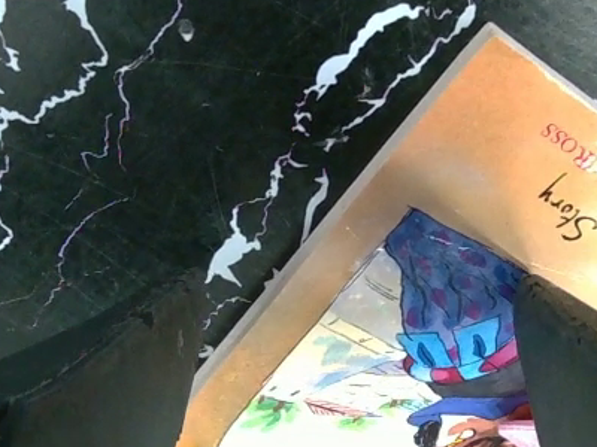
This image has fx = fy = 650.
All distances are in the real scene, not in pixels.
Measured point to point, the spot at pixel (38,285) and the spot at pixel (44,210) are 2.4 cm apart.
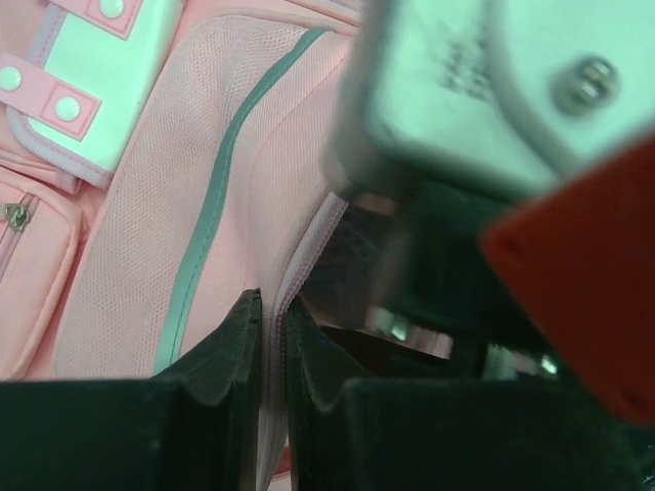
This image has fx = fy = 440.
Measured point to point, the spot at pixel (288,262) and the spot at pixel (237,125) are 7.4 cm apart.
